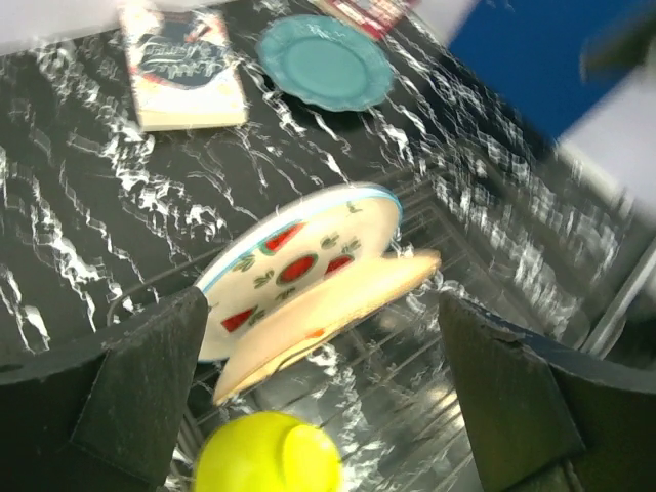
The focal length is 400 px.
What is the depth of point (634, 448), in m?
0.06
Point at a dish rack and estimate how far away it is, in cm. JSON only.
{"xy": [376, 386], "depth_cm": 40.9}
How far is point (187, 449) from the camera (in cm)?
34.2
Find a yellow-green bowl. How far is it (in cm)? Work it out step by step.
Position in the image: (268, 451)
Endpoints: (201, 452), (337, 452)
Size in pixels = 337 - 201 = 136 px
True size ≈ 9.6 cm
Distance = focal length × true size / size in pixels = 400 × 9.6 / 136 = 28.2 cm
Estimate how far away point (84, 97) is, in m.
0.48
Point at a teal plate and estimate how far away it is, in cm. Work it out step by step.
Position in the image: (315, 56)
Endpoints: (264, 32), (386, 93)
Size in pixels = √((386 - 264)² + (93 - 32)²) = 136 px
True size ≈ 20.5 cm
Distance = focal length × true size / size in pixels = 400 × 20.5 / 136 = 60.3 cm
